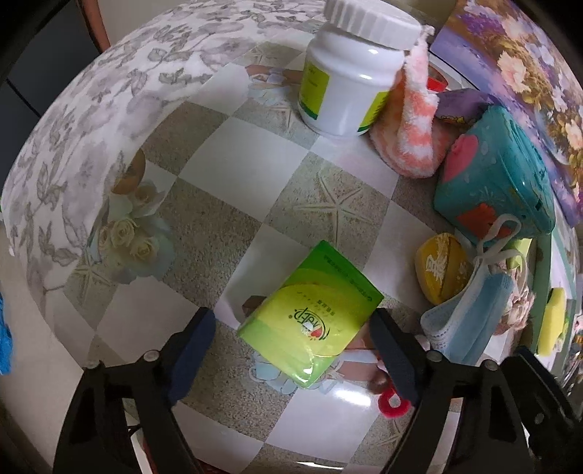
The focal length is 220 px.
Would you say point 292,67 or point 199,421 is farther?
point 292,67

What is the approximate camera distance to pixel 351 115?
11.6cm

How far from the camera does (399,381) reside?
71mm

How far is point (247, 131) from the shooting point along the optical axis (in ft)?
0.46

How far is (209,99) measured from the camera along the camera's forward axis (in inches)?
5.65

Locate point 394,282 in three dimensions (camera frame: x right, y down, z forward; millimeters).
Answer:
(67, 21, 133)

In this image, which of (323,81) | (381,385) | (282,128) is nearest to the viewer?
(323,81)

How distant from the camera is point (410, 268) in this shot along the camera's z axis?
0.14m

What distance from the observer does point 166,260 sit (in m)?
0.12

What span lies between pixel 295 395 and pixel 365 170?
15.6 cm

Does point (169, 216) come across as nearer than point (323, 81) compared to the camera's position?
No

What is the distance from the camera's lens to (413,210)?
0.474 feet

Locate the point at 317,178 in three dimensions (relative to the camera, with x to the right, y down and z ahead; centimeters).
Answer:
(1.7, -4.6, 13.9)

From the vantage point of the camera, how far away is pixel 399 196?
14.5 cm

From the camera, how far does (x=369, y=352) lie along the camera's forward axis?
0.407 feet

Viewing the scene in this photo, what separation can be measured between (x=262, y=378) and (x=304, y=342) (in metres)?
0.04

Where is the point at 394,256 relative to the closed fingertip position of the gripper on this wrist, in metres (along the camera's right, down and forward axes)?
(0.068, -0.031, 0.006)

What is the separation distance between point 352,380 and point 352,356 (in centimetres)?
1.7

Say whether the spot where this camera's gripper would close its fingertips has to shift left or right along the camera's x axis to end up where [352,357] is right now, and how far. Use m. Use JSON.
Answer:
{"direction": "right", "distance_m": 0.038}

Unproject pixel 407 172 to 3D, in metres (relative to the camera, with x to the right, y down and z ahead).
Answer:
(0.085, -0.056, 0.139)

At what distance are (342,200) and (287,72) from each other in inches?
5.37

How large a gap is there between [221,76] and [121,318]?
8.33 inches

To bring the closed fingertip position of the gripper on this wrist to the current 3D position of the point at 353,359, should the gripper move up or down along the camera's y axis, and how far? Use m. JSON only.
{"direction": "down", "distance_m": 0.033}

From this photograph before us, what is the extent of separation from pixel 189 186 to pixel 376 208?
12.4 centimetres

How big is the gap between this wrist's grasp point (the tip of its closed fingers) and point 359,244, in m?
0.06

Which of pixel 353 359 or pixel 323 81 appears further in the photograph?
pixel 353 359

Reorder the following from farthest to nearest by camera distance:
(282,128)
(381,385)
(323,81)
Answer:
(282,128)
(381,385)
(323,81)
